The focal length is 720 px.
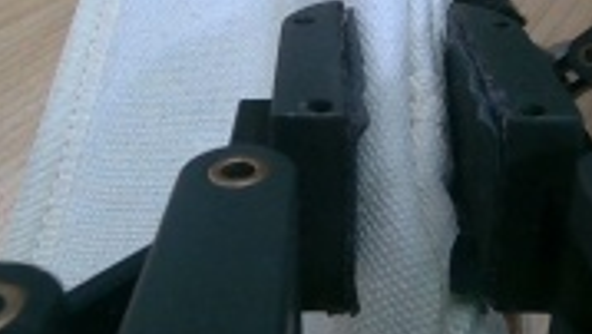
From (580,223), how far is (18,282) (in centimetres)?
5.4

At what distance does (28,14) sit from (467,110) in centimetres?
15.0

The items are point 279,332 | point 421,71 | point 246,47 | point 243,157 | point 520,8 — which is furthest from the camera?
point 520,8

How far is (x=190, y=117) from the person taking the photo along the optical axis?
0.177 metres

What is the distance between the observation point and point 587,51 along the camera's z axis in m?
0.145

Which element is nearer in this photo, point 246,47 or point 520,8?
point 246,47

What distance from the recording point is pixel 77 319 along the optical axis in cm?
7.0

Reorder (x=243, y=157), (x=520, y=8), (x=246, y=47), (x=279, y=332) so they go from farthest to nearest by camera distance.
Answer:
(x=520, y=8), (x=246, y=47), (x=243, y=157), (x=279, y=332)

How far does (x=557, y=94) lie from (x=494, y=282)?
24 millimetres

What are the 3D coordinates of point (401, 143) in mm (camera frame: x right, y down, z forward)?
(15, -3, 100)

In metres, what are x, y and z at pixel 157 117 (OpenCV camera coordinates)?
(-0.034, -0.013, 0.177)

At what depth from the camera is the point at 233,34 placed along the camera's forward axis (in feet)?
0.598

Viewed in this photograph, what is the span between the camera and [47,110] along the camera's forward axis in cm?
18.2

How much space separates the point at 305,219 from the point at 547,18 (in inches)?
7.22

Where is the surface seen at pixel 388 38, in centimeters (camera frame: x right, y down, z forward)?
(1.5, -2.1, 11.2)

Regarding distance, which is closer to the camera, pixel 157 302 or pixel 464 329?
pixel 157 302

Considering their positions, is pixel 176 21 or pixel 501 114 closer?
pixel 501 114

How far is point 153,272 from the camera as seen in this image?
6.5 centimetres

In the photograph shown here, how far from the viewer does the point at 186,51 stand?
0.600 ft

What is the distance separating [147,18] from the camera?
189mm

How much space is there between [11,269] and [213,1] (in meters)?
0.132

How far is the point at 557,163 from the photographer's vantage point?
0.080 meters
